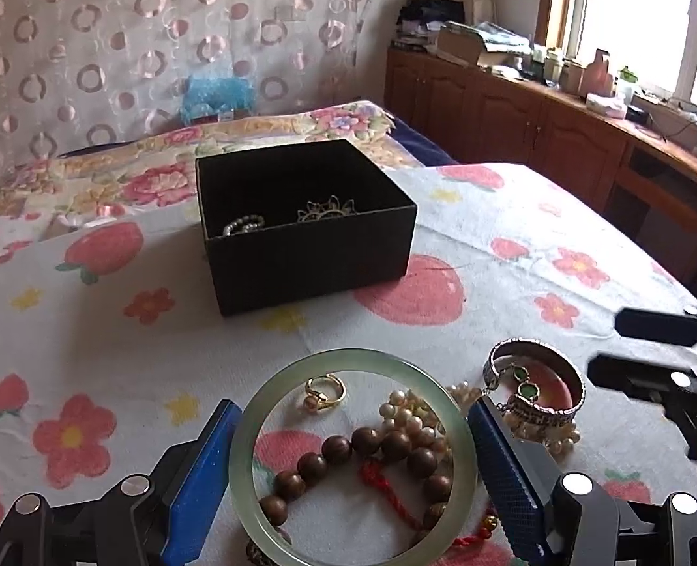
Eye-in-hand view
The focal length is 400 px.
Give a pixel on the bed, and its distance along the optical axis in cm. Write 'missing' for anything that's not in the picture.
<96, 353>, 20.8 cm
distance camera pixel <512, 27>
Depth: 166.7 cm.
Would you say the curtain located at <148, 10> sits under 100 cm away from the camera? Write 'missing' for anything that's not in the picture.
Nope
